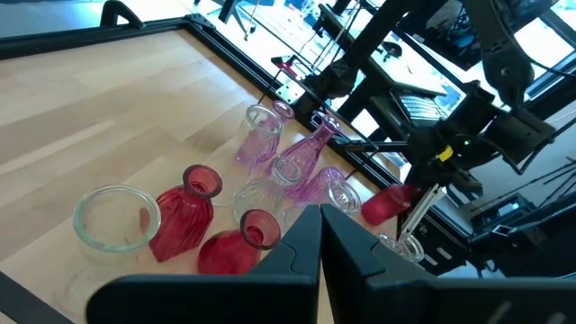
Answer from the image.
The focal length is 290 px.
**Question:** Is the point at (190, 22) more distant from the camera than 300 mm? Return JSON.
**Answer:** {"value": true}

**Question:** whats closer to the camera the point at (540, 166) or the point at (300, 94)
Return JSON.
**Answer:** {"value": "point at (300, 94)"}

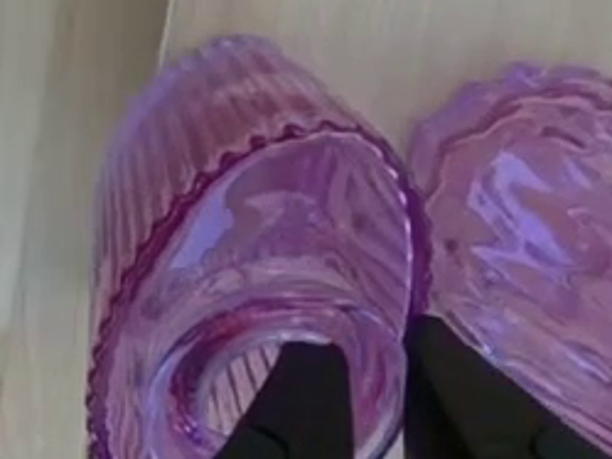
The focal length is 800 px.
**Question:** Is the point at (470, 138) more distant from the camera than 390 mm? Return JSON.
**Answer:** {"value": false}

**Question:** whats closer to the camera the point at (148, 445) or the point at (468, 13)
Return JSON.
**Answer:** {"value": "point at (148, 445)"}

